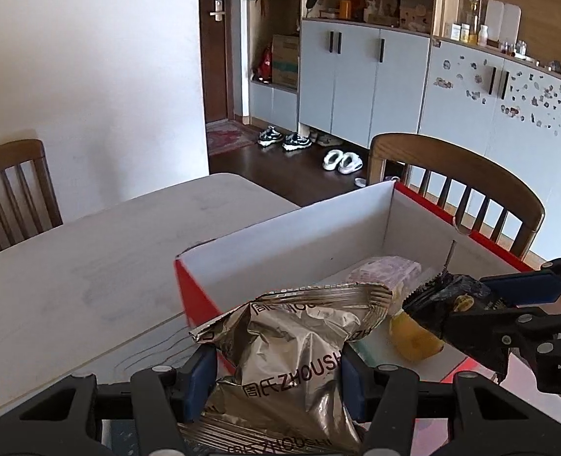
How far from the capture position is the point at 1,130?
84.0cm

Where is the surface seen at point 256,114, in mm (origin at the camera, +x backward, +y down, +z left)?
(-3051, -983, 203)

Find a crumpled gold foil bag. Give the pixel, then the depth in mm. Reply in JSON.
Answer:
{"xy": [298, 353], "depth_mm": 130}

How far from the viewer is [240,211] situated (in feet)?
1.857

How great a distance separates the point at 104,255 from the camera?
0.471 metres

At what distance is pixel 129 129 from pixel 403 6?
1797mm

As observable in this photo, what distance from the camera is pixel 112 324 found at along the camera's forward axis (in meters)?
0.371

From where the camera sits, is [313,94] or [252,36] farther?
[252,36]

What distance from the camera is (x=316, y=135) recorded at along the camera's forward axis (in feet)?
8.860

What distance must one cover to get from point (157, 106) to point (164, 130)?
3.69 inches

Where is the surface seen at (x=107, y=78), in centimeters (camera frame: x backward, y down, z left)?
(-100.9, -48.8, 54.6)

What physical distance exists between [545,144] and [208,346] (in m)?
1.825

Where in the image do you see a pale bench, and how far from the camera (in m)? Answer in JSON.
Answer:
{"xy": [48, 275], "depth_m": 0.433}

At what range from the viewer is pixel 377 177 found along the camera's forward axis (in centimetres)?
88.2

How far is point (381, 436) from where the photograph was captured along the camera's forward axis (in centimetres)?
6.3

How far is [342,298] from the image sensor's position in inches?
6.20

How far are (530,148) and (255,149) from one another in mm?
1891

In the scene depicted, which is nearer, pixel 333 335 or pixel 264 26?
pixel 333 335

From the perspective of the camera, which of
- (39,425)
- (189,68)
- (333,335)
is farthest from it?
(189,68)
